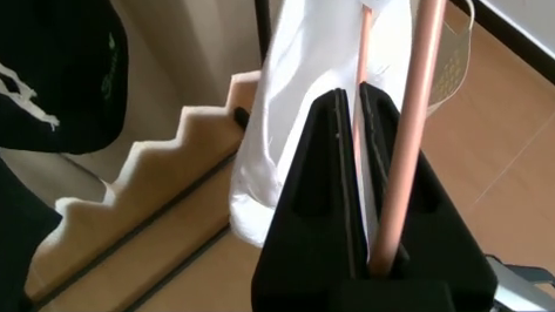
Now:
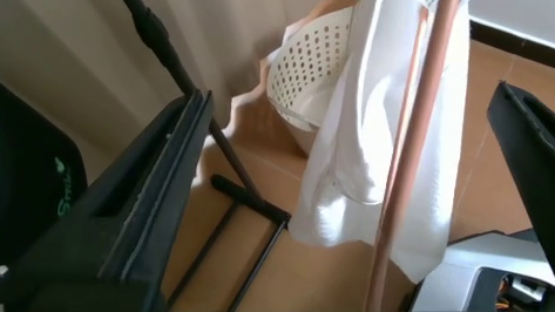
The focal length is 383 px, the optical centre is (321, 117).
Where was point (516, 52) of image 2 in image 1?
out of view
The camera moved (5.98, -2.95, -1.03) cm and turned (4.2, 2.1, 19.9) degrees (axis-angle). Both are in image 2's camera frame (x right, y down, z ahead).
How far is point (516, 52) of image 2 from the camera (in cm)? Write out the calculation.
In image 1: out of view, so can't triangulate
Depth ~ 137.7 cm
